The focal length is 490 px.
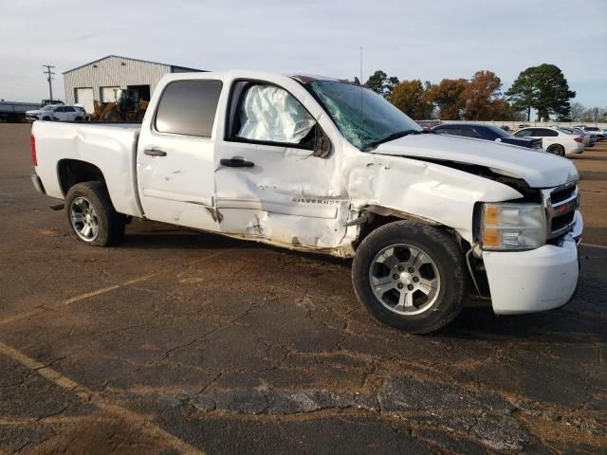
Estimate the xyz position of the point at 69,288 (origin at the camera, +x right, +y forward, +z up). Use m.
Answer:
(-2.21, 4.63, -0.58)

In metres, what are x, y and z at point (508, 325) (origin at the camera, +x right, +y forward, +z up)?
(1.67, 3.99, -0.80)

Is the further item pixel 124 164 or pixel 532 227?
pixel 124 164

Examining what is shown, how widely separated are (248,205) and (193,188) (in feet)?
2.16

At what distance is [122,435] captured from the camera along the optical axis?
256cm

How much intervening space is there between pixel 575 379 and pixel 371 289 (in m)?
1.48

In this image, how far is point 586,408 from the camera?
2877 mm

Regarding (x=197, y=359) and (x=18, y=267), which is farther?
(x=18, y=267)

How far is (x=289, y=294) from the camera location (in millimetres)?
4562

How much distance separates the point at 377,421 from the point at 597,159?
26907 mm

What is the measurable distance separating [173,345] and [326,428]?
1402 millimetres

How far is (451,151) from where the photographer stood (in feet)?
12.0

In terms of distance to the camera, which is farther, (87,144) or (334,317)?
(87,144)

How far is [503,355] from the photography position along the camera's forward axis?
3.49 metres

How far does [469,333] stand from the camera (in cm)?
384

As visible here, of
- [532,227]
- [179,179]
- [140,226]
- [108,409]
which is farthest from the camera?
[140,226]

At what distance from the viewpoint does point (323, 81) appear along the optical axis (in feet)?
15.3

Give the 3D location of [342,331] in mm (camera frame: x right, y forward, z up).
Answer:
(306, 3811, -807)

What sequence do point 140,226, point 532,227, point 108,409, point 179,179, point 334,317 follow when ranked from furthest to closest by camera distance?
point 140,226
point 179,179
point 334,317
point 532,227
point 108,409

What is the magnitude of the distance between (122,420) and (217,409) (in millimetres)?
511

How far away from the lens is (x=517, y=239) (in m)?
3.32

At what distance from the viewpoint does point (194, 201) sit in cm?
479

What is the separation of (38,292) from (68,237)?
2142 millimetres
